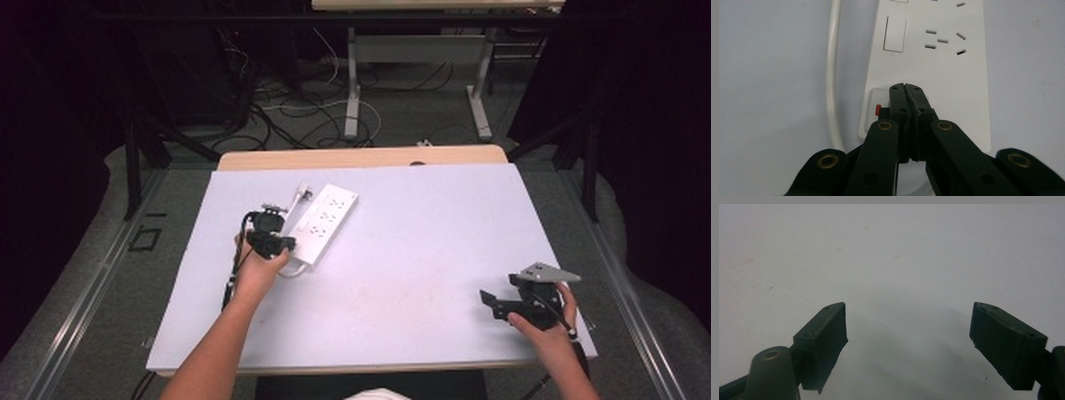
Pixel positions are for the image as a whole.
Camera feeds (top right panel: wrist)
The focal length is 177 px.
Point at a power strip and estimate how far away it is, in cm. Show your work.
Pixel: (948, 73)
Edge pixels: (869, 63), (987, 76)
Apparent size = sqrt((987 - 869)**2 + (76 - 63)**2) = 119 px
Actual size ~ 8.4 cm
Depth = focal length * actual size / apparent size = 177 * 8.4 / 119 = 12.5 cm
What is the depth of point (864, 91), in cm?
11.5
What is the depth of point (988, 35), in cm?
16.6
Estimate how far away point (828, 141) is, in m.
0.126
